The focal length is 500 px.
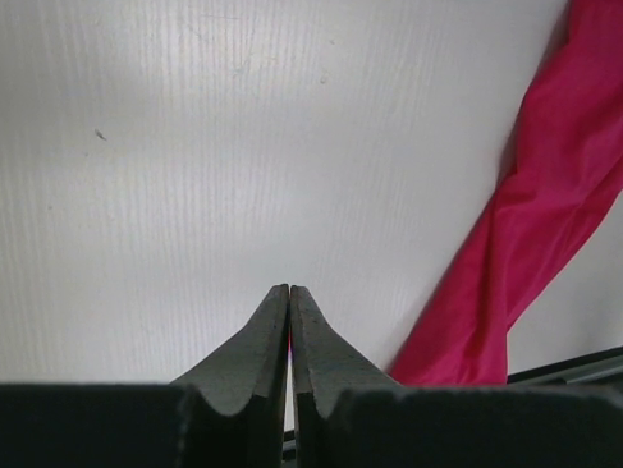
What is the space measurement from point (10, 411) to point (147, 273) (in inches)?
11.68

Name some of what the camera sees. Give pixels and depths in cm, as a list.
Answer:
- crimson shirt [559, 166]: 39.3 cm

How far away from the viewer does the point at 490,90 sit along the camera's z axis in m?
0.358

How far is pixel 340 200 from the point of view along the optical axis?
0.350m

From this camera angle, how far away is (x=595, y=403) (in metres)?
0.033

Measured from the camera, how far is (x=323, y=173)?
334mm

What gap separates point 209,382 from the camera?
0.077 meters

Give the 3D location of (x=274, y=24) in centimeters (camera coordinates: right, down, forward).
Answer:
(-2.2, -11.5, 27.6)

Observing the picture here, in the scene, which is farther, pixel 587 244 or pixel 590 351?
pixel 590 351

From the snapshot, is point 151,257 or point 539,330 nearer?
point 151,257

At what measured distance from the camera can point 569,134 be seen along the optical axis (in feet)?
1.263

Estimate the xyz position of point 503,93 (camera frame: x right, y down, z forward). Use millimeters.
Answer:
(136, -100, 365)

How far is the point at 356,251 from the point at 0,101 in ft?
0.803

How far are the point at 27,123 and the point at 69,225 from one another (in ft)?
0.203

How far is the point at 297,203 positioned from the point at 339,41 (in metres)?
0.105

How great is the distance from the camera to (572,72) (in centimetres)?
36.1

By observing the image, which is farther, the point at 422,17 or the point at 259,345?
the point at 422,17

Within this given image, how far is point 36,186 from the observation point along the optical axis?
10.34 inches
